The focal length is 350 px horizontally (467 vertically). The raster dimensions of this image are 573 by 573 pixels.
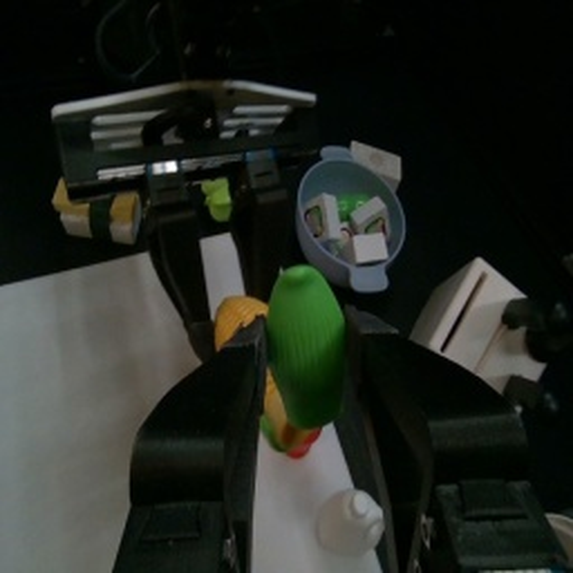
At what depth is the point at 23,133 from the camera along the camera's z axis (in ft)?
1.345

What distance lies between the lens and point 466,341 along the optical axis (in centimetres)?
24.0

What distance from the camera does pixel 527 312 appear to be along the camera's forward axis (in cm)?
21.4

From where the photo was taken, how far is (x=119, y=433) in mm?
273

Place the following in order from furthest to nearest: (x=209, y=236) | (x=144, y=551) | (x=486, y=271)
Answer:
1. (x=209, y=236)
2. (x=486, y=271)
3. (x=144, y=551)

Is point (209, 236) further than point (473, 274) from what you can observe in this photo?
Yes

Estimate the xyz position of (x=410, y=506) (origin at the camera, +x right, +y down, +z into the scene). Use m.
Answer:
(0.036, 0.047, 0.100)

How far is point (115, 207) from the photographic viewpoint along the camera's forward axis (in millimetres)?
334

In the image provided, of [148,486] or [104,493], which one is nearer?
[148,486]

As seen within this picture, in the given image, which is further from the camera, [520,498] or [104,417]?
[104,417]

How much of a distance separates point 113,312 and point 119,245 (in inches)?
2.40

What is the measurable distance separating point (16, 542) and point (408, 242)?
15.89 inches

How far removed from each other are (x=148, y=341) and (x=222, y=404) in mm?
252

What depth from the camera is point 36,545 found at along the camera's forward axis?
233 mm

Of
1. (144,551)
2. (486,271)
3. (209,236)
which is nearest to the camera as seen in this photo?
(144,551)

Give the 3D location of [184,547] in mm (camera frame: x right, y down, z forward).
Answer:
(-19, 37, 65)

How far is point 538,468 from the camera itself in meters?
0.304

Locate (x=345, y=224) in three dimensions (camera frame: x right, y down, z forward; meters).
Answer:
(0.061, -0.048, 0.360)

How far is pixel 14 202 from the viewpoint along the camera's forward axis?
14.22 inches

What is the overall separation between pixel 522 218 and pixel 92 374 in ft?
1.671

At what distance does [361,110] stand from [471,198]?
181 millimetres

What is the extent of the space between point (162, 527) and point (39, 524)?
0.788 ft

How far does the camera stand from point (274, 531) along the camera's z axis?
10.11 inches
